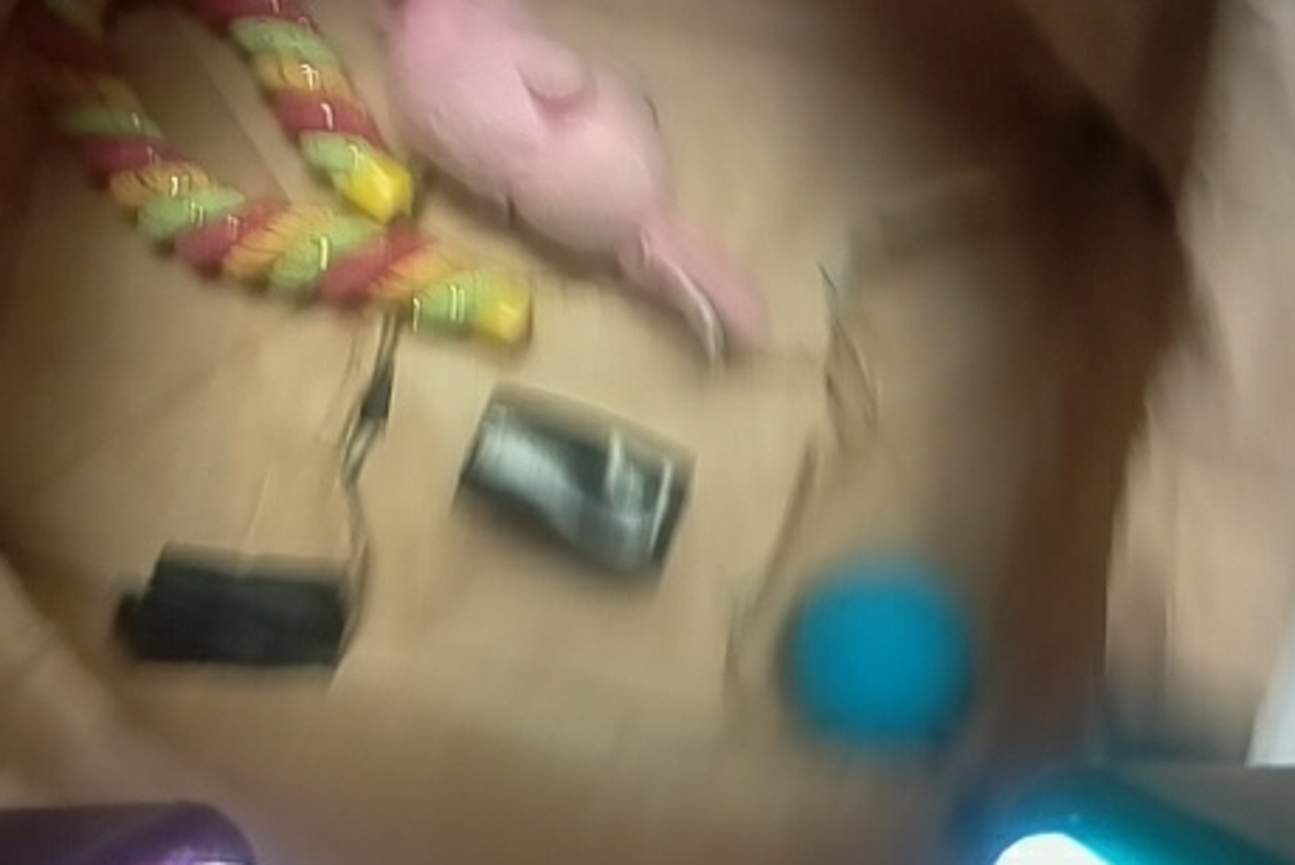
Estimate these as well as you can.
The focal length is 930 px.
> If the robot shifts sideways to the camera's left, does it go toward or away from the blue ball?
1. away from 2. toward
1.
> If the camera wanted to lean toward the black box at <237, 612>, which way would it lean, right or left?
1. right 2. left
2.
